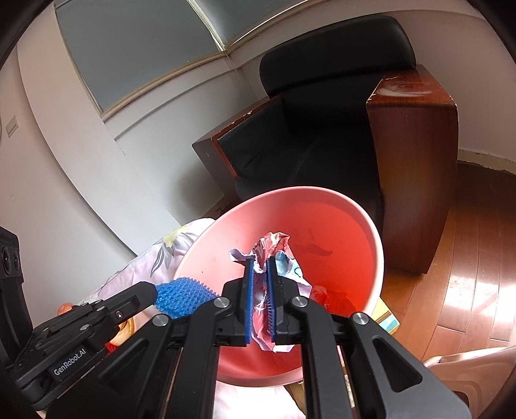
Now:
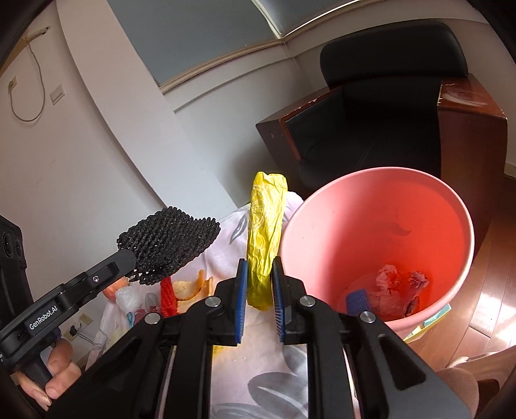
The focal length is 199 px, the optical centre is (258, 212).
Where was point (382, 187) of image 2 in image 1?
[287, 210]
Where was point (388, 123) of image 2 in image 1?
[328, 128]
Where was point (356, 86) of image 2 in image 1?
[295, 93]
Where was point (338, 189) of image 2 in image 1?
[237, 217]
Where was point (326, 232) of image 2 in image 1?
[232, 262]
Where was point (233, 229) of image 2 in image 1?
[153, 262]
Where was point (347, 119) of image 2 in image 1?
[287, 127]
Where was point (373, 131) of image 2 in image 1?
[311, 138]
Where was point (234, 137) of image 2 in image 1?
[177, 158]
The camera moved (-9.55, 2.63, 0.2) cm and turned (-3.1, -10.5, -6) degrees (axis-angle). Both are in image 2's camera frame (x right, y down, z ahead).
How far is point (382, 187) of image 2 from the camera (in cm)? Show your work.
In image 1: (287, 210)
Lens distortion: too large to triangulate
Estimated depth: about 25.3 cm
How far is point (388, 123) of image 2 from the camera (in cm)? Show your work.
In image 1: (328, 128)
Lens distortion: too large to triangulate
Estimated depth: about 64.8 cm
